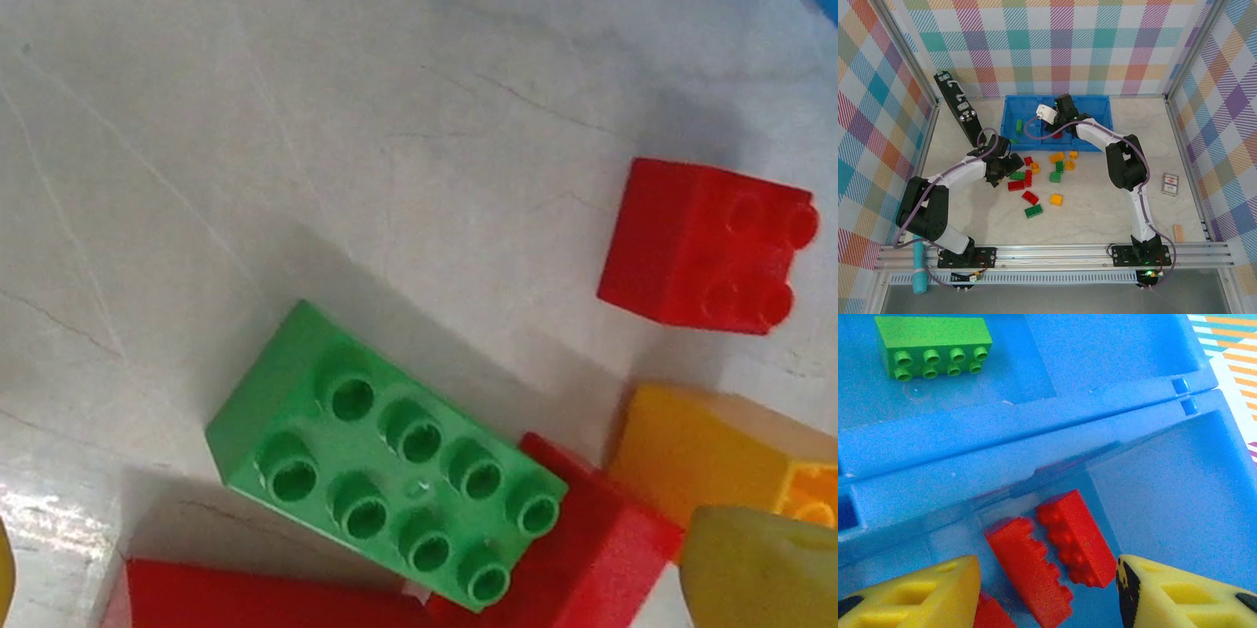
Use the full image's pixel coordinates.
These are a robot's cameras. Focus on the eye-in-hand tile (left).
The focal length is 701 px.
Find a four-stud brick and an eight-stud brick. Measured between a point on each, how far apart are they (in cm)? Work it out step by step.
Four-stud brick: at (705, 244), depth ≈ 13.5 cm
Eight-stud brick: at (385, 476), depth ≈ 12.2 cm
Difference in the image plane ≈ 7.5 cm
Depth difference = 13.5 − 12.2 = 1.3 cm
Distance = √(difference in the image plane² + depth difference²) = √(7.5² + 1.3²) = 7.6 cm
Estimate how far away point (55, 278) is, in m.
0.113
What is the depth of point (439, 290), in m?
0.139
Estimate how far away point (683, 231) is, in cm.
13.4
